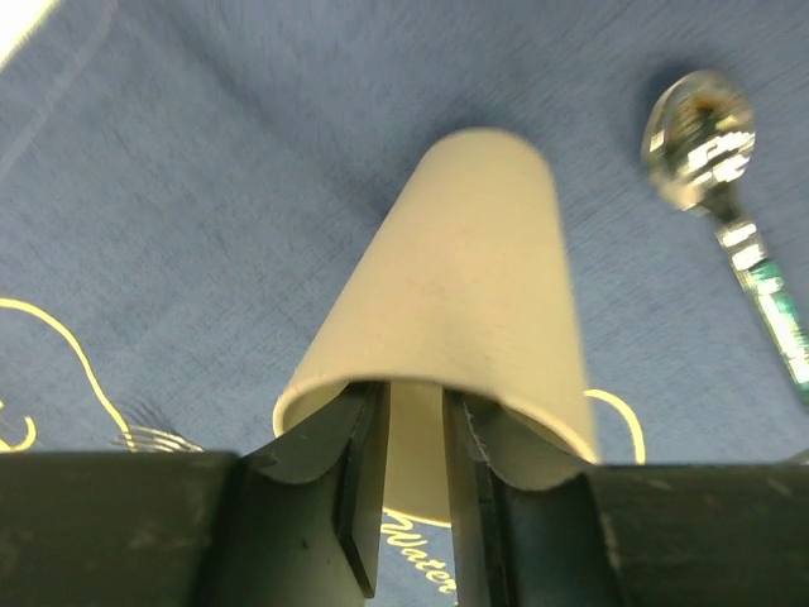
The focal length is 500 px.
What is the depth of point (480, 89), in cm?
20.2
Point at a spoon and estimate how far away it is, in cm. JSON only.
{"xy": [700, 132], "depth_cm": 18.6}
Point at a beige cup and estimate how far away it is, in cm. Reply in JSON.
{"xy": [456, 300], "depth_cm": 11.6}
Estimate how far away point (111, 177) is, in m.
0.228
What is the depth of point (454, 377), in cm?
10.0
